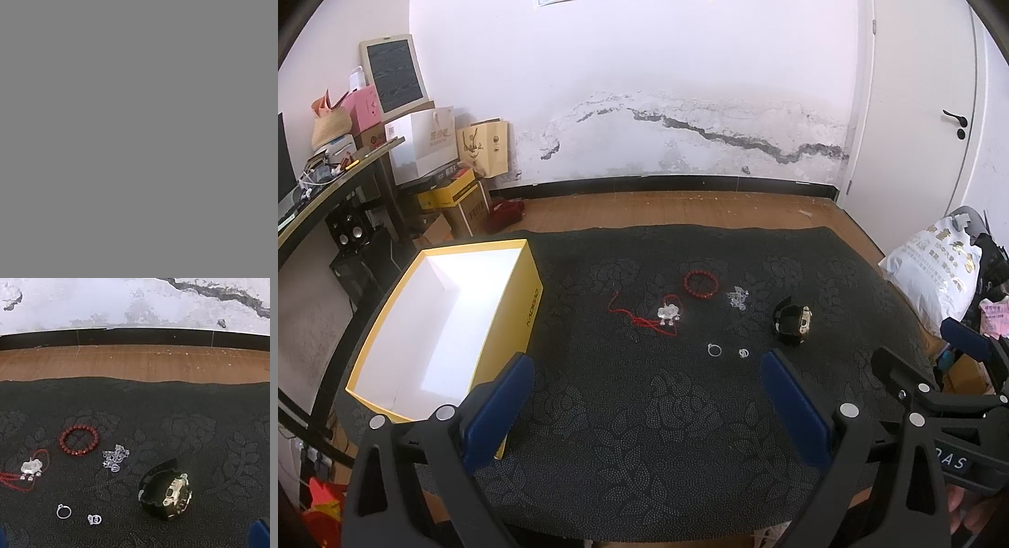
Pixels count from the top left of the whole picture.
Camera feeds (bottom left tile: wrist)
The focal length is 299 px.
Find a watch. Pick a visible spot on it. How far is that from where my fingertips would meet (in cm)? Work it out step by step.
Where the fingertips would meet: at (132, 523), depth ≈ 12.9 cm
Watch: at (165, 494), depth ≈ 34.0 cm
Forward = object depth - fingertip depth = 34.0 - 12.9 = 21.1 cm
Right of the fingertips ≈ 4.1 cm
Down from the fingertips ≈ 2.5 cm
Distance = sqrt(forward^2 + right^2 + down^2) = sqrt(21.1^2 + 4.1^2 + 2.5^2) = 21.6 cm
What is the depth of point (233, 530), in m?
0.34
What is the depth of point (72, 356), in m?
1.61
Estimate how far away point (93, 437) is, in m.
0.47
